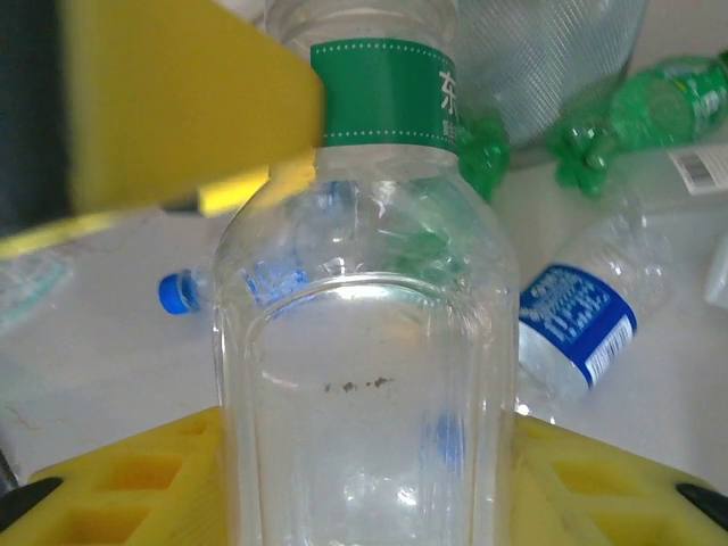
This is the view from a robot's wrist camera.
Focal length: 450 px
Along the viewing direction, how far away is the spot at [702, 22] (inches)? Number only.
16.1
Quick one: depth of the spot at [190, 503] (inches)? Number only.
2.4
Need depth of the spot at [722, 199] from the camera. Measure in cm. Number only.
23.0
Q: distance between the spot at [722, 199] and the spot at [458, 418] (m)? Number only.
0.238
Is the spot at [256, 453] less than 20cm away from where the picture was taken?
Yes.
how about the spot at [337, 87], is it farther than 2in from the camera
Yes.
